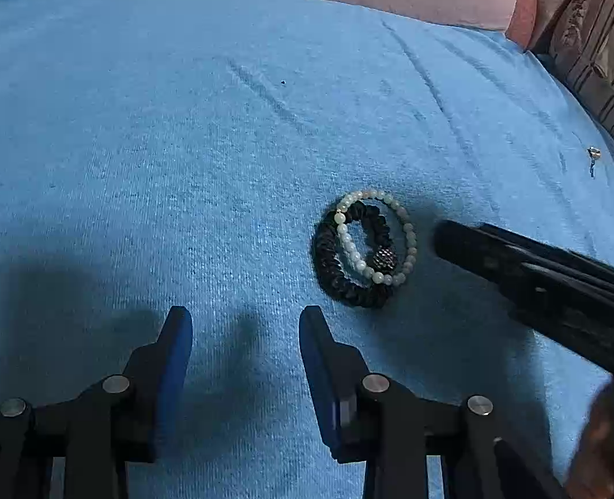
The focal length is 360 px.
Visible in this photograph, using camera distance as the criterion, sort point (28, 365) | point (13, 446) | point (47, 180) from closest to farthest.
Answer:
point (13, 446)
point (28, 365)
point (47, 180)

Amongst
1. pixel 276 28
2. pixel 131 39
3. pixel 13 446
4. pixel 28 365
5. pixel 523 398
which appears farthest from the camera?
pixel 276 28

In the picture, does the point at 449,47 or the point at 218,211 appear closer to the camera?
the point at 218,211

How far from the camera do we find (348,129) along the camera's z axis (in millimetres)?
239

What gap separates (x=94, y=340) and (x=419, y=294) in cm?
16.8

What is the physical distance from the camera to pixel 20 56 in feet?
0.620

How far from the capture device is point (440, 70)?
13.06 inches

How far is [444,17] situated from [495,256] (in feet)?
1.569

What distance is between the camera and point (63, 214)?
15.1cm

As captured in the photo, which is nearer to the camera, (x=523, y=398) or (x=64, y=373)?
(x=64, y=373)

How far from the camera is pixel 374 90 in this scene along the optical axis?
0.273m

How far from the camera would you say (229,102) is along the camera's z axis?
0.220 meters

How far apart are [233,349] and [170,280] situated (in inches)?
1.71

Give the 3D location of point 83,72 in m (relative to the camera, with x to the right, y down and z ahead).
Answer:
(-0.161, -0.130, 0.199)

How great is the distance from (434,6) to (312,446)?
55.9cm

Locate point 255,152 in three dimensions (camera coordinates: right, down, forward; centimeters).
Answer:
(-3.0, -5.8, 20.6)

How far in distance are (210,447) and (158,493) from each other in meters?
0.031

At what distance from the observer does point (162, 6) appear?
0.884 feet

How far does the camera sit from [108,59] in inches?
8.38

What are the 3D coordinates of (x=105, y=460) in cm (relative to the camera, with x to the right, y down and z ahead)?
(-3.5, 4.1, 5.0)

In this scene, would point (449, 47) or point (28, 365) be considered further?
point (449, 47)

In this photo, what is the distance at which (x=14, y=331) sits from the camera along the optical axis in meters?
0.118

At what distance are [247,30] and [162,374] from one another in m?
0.302
